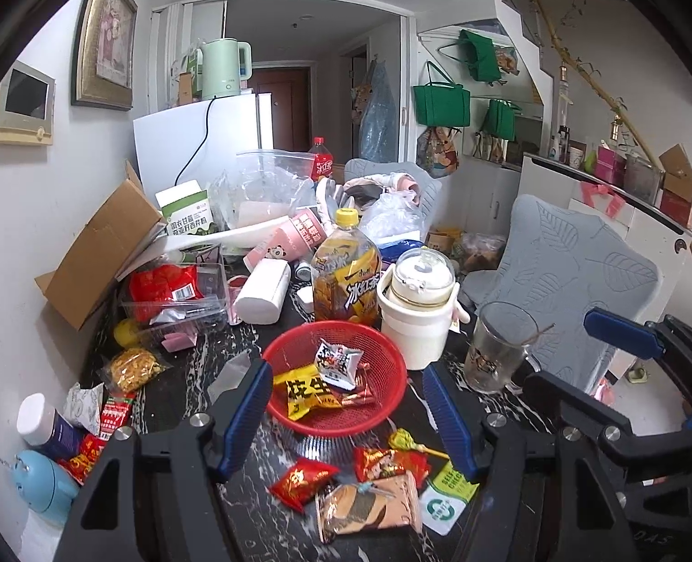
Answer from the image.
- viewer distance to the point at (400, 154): 73.4 inches
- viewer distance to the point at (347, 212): 14.3 inches
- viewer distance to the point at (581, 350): 18.0 inches
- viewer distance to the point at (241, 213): 24.3 inches
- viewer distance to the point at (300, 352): 15.1 inches
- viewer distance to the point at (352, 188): 29.2 inches
